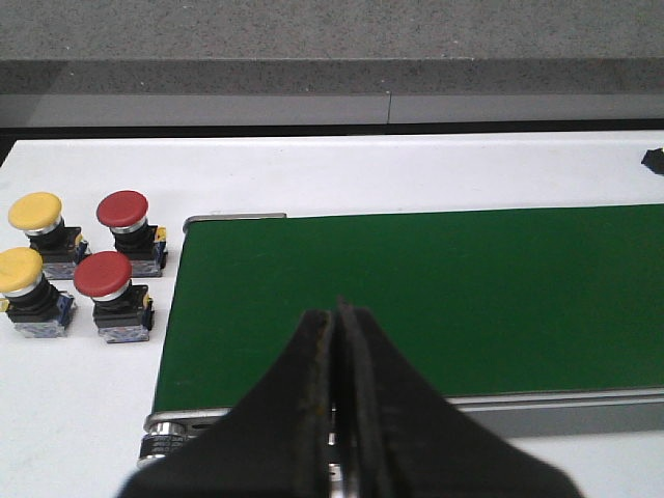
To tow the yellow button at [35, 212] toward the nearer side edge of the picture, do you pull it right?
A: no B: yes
A
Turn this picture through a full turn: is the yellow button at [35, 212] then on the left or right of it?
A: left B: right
A
